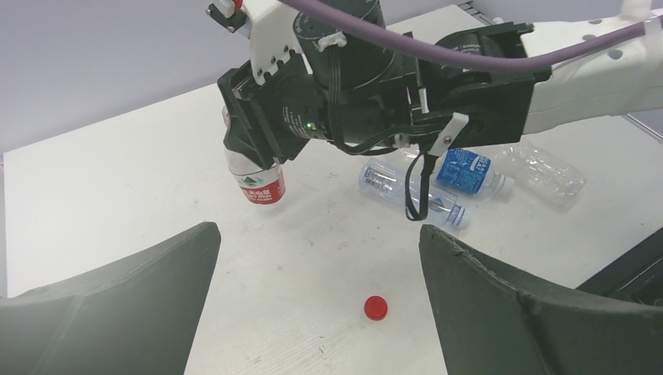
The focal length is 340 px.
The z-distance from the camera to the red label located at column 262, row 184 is 44.1 centimetres.
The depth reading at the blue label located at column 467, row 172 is 54.0 centimetres.
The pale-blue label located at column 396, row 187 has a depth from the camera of 58.6 centimetres.
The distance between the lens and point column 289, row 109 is 29.2 centimetres.
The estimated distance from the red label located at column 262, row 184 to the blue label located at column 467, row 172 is 32.4 centimetres.
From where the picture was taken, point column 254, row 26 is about 25.4 centimetres away.
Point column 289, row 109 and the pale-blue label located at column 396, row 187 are 33.6 centimetres apart.
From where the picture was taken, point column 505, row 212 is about 55.7 centimetres away.
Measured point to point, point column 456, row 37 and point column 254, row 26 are 14.9 centimetres apart.
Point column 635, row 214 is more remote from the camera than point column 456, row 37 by 31.2 centimetres.
